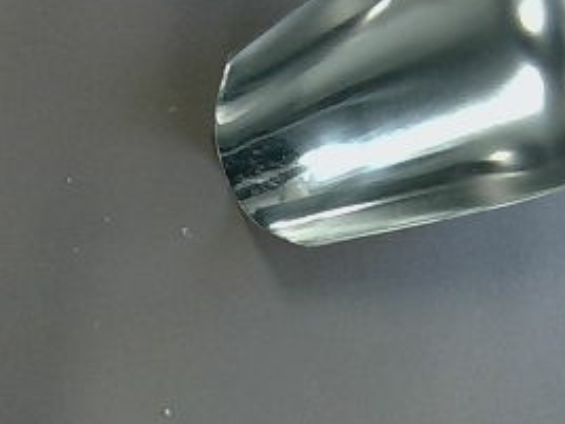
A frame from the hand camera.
I'd like to know the distance between point column 205, row 412 and point column 264, row 416. [cm]

2.0 cm

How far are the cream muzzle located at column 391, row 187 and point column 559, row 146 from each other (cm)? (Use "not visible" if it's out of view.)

not visible

